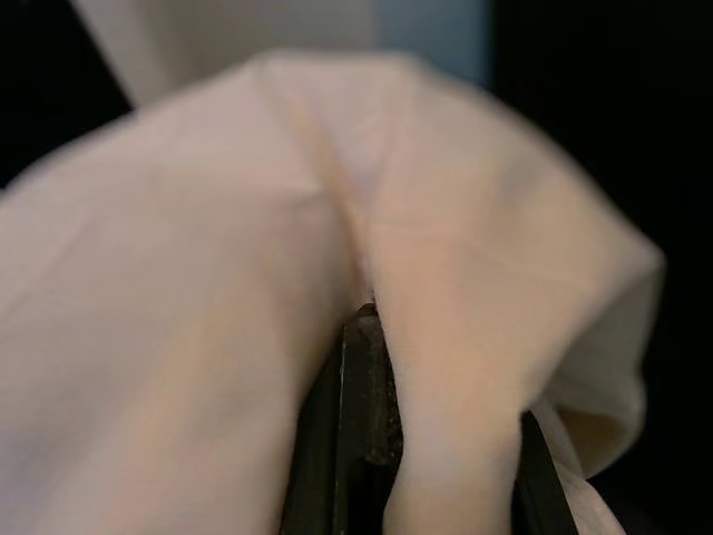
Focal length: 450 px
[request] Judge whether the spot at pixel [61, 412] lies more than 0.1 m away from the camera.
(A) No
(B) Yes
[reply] A
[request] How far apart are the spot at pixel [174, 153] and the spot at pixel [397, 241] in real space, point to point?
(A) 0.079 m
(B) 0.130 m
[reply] A
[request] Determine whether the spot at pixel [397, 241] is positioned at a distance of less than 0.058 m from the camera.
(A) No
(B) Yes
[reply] A
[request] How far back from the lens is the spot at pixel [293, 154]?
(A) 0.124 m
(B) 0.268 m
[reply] A
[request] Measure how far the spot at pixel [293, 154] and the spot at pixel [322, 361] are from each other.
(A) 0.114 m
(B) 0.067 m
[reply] B
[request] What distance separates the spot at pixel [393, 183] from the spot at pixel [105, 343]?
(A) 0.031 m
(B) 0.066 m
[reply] B
